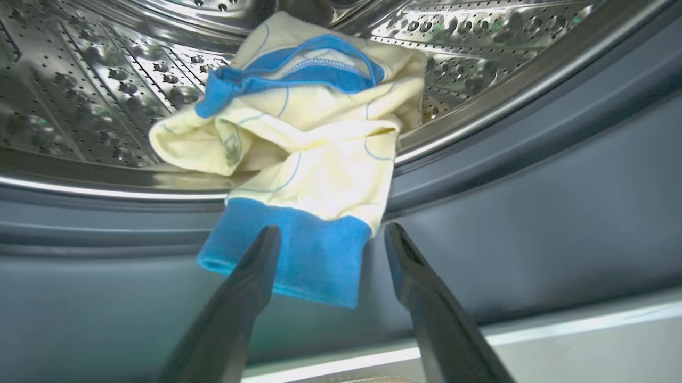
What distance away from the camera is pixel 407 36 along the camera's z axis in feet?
0.989

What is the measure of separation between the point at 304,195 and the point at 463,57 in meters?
0.225

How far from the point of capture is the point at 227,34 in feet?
1.059

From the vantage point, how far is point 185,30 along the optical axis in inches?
12.04

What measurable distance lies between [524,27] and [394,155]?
18.5 cm

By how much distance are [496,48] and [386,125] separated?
0.553 feet

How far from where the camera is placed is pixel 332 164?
0.141 meters

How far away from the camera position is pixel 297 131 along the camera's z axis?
0.459 ft

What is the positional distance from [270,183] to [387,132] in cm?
7.1

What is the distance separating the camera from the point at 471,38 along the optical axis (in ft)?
0.824

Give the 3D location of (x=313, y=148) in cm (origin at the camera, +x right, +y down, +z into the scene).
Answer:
(-1.4, -2.0, 14.5)

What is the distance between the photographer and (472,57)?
24.8cm

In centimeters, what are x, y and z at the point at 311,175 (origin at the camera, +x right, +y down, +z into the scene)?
(-1.4, -0.5, 13.9)

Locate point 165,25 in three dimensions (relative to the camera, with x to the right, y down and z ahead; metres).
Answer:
(-0.201, -0.185, 0.297)

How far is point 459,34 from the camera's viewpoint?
26.1 cm

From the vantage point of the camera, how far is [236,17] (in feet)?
1.044
